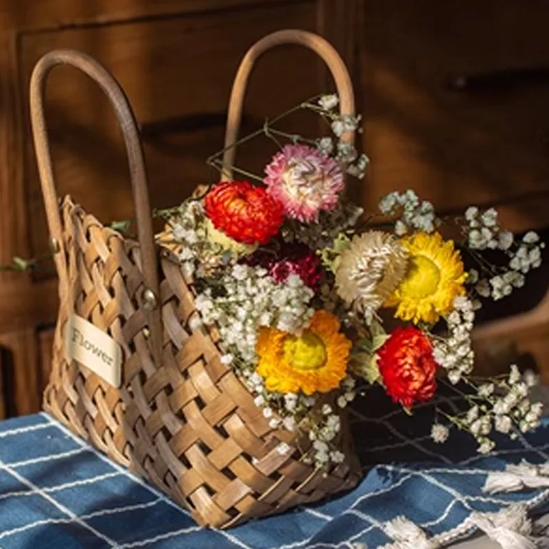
(1) How long is it, the large yellow daisy @ column 304, row 357?
Solution: 4.4 centimetres
(2) The basket handle @ column 132, row 159 length?
Solution: 15.4 centimetres
